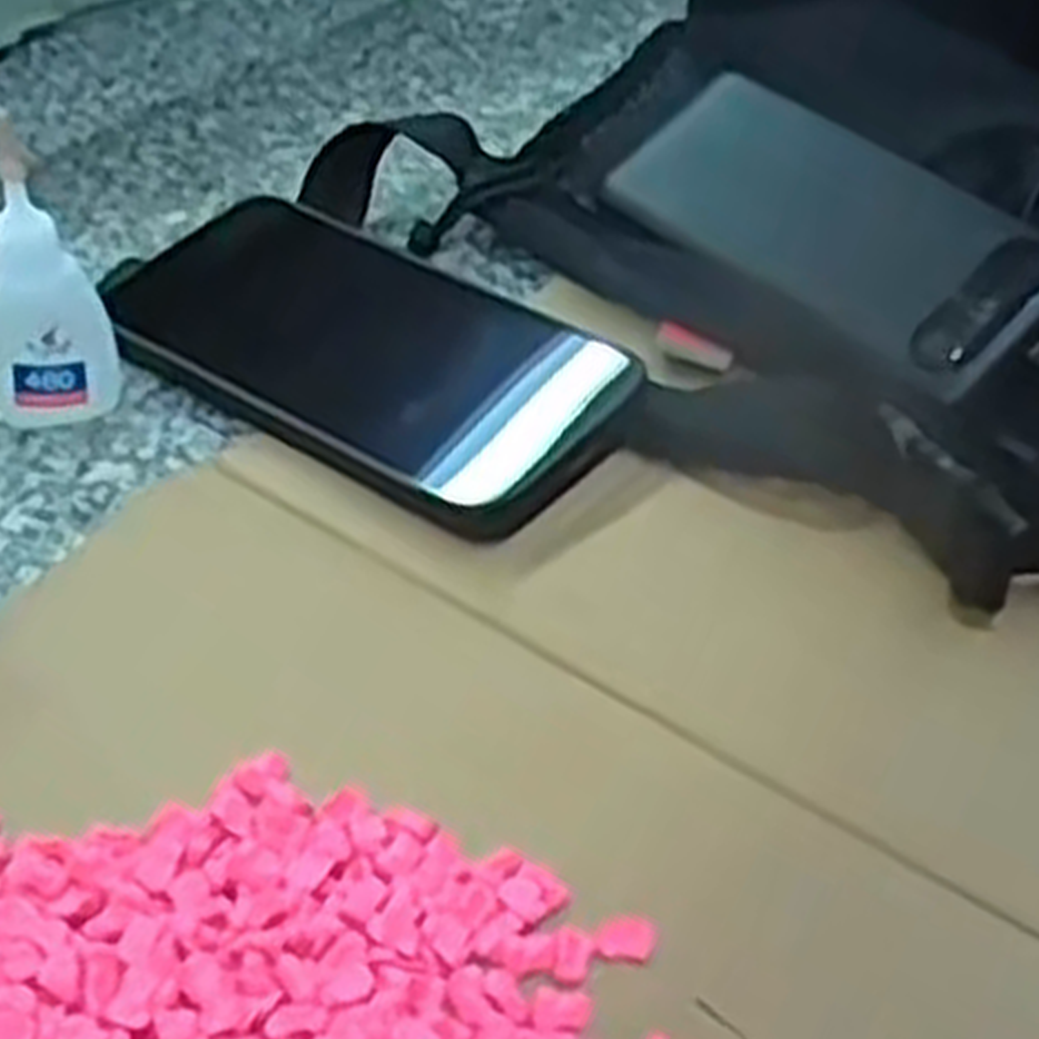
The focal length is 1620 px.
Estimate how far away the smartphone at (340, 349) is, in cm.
47.6
